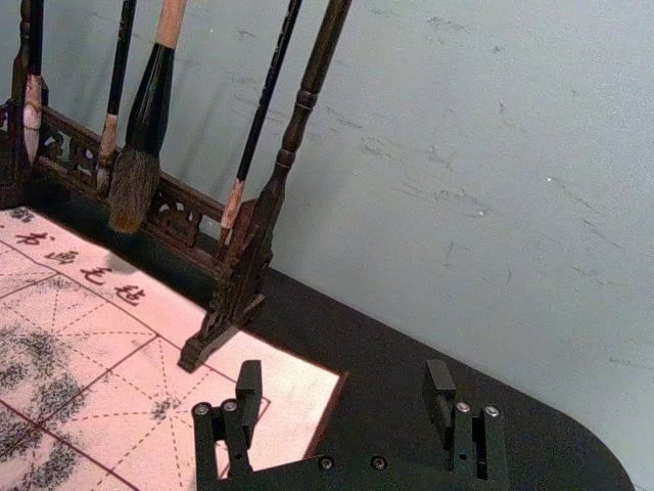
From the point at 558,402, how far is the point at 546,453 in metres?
0.081

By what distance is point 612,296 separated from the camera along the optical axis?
0.363 meters

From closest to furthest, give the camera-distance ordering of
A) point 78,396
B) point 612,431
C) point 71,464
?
1. point 71,464
2. point 78,396
3. point 612,431

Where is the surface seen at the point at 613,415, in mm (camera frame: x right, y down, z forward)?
(285, 168, 393)

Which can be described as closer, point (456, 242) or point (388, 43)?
point (388, 43)

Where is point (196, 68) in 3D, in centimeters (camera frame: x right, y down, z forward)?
(-13.1, -18.3, 41.1)

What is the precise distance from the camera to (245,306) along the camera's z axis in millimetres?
330

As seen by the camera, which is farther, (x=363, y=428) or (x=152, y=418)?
(x=363, y=428)

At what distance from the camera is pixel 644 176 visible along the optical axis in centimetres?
32.9

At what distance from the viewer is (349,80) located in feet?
1.225

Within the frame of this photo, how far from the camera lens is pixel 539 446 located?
0.347m

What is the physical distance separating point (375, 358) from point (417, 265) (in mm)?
101

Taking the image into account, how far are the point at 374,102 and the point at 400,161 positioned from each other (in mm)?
59

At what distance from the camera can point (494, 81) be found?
0.339 meters

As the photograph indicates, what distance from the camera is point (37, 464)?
0.676 feet

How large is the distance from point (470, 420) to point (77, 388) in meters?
0.235

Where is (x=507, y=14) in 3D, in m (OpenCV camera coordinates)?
(0.149, -0.188, 0.325)

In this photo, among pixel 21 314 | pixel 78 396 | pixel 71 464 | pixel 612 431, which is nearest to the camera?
pixel 71 464

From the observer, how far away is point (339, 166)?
39.9 centimetres

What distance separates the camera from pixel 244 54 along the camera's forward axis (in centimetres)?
39.3

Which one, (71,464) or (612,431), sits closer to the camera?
(71,464)

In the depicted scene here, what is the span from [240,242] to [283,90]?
181mm

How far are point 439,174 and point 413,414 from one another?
8.38 inches
